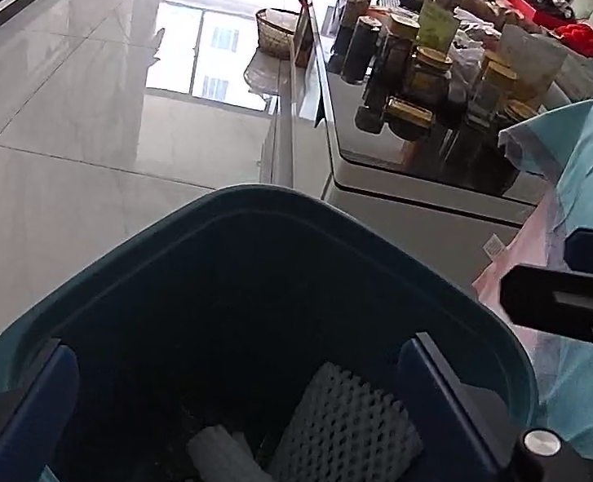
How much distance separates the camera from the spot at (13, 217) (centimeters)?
103.9

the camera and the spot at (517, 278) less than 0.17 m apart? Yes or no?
Yes.

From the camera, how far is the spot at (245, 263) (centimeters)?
26.3

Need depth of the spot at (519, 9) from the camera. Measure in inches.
95.2

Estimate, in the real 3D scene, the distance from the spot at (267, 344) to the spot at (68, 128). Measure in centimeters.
129.6

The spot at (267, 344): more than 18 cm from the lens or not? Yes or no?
Yes.

